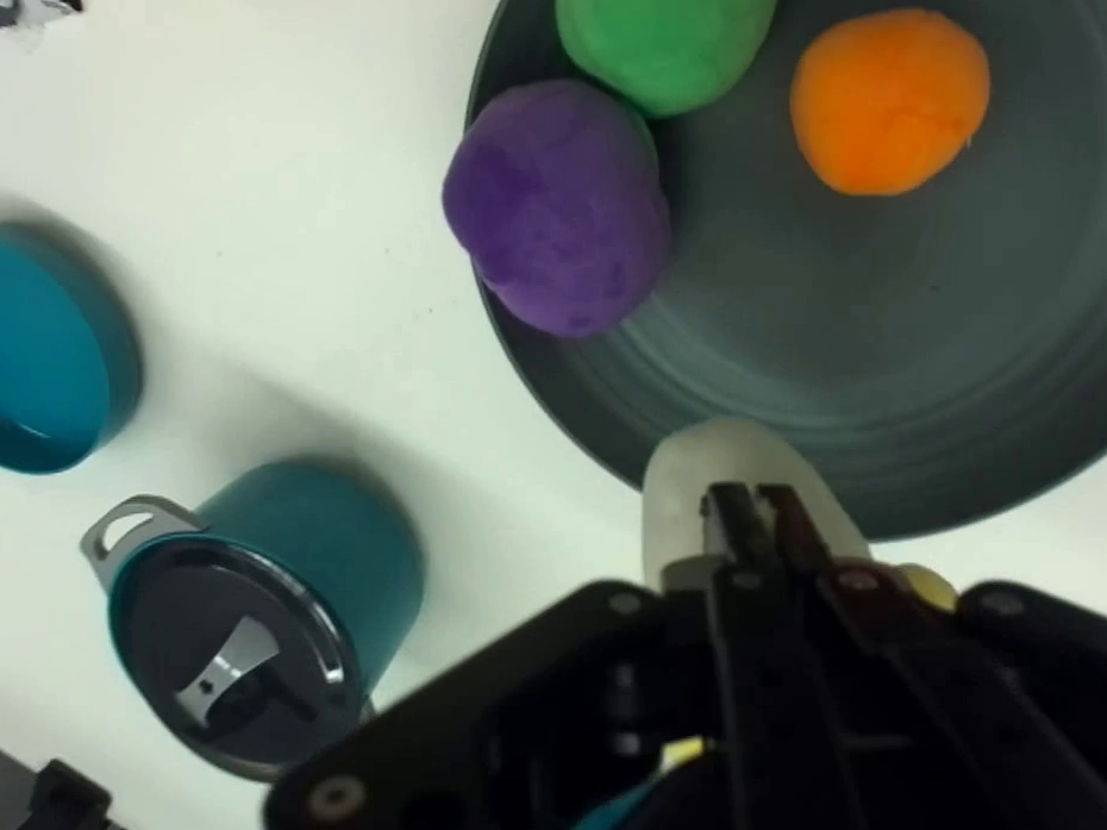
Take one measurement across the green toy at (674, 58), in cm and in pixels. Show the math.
True size ≈ 5.3 cm
Opposite edges: (571, 58), (752, 58)
Apparent size = 752 − 571 = 181 px
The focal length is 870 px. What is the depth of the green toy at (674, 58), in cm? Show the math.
Distance from the camera = focal length × true size / apparent size = 870 × 5.3 / 181 = 25.5 cm
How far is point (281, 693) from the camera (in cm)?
33.3
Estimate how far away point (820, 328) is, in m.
0.322
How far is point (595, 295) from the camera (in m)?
0.275
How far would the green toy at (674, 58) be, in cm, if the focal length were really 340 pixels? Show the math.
Distance from the camera = focal length × true size / apparent size = 340 × 5.3 / 181 = 10.0 cm
